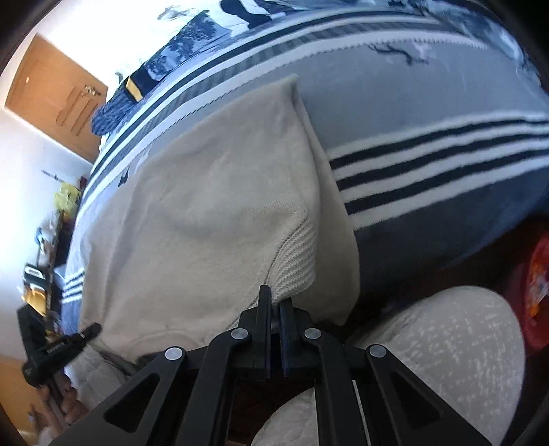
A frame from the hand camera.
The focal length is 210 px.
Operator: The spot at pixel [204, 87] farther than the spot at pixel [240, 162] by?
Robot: The offset in depth of the spot at pixel [204, 87] relative to the spot at pixel [240, 162] is 18.5 cm.
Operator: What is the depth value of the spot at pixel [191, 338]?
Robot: The z-distance from the camera to the spot at pixel [191, 338] is 17.1 cm.
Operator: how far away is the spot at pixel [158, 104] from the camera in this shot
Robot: The camera depth at the spot at pixel [158, 104] is 51.6 cm.
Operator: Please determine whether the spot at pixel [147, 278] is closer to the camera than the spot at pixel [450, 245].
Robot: Nope
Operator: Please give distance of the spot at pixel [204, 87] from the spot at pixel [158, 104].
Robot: The segment joining the spot at pixel [204, 87] and the spot at pixel [158, 104] has a length of 26.6 cm.
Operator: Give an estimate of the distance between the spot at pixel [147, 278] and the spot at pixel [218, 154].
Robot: The real-world distance between the spot at pixel [147, 278] and the spot at pixel [218, 154] is approximately 16.3 cm.
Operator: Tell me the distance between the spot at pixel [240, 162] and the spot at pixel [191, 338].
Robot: As the crow flies, the spot at pixel [240, 162] to the spot at pixel [191, 338] is 17.5 cm.
